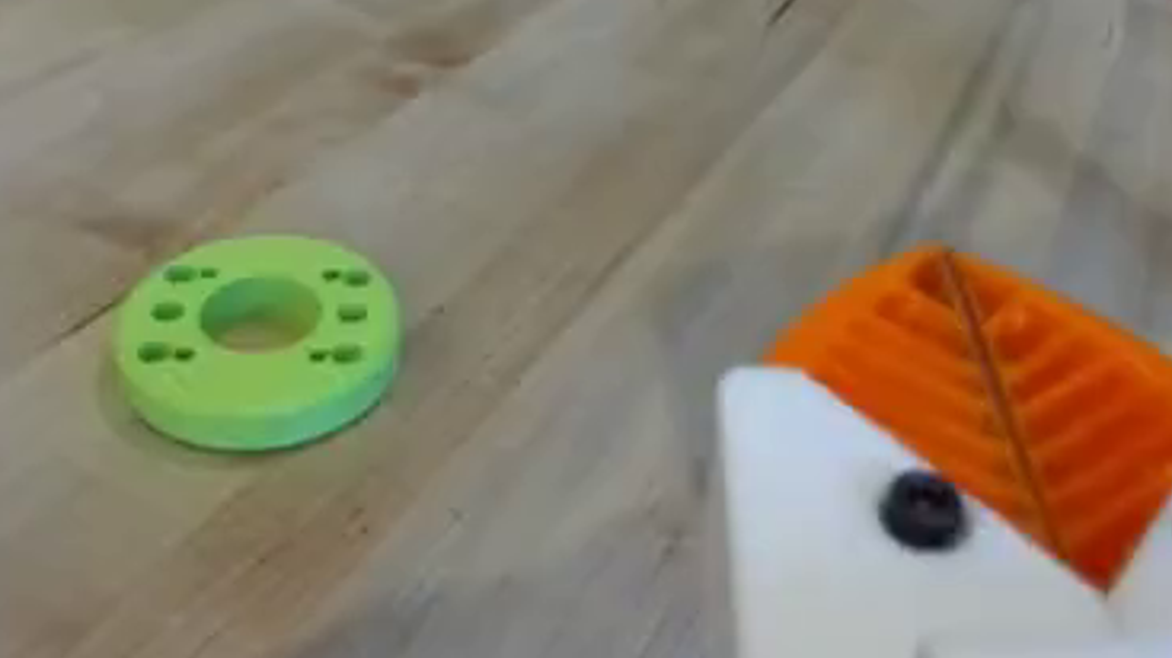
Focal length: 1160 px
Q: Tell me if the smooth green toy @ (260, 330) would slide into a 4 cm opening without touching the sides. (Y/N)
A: N.
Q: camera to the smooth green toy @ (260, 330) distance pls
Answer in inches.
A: The smooth green toy @ (260, 330) is at a depth of 15.6 in.
